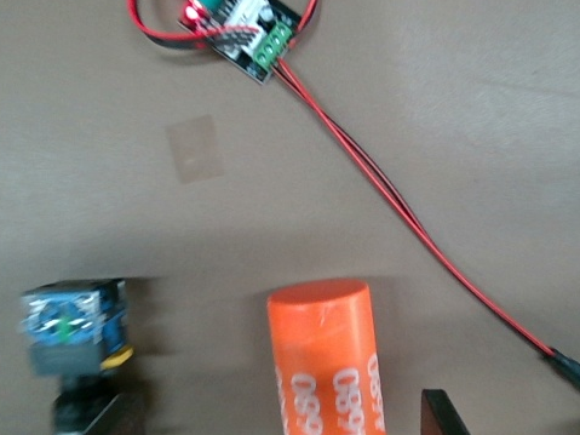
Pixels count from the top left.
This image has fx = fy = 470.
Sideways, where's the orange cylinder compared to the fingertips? About 1.6 centimetres to the right.
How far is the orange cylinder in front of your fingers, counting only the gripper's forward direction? 2.4 centimetres forward.
